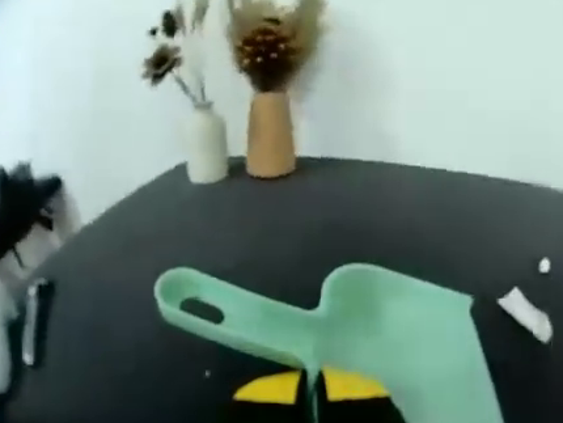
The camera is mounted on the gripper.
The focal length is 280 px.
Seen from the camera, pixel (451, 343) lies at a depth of 5 in.
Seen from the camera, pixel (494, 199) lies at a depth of 14 in.
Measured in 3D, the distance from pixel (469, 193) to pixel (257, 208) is 14 in.
